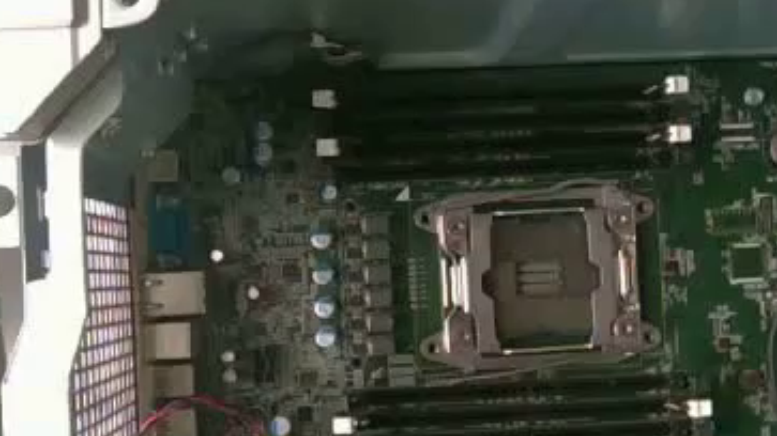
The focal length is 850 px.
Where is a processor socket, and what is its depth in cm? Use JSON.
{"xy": [540, 261], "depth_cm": 36.1}
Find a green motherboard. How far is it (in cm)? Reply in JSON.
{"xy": [412, 240], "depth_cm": 36.3}
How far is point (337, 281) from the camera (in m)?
0.361
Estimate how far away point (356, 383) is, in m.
0.361
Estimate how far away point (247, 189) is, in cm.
36.2
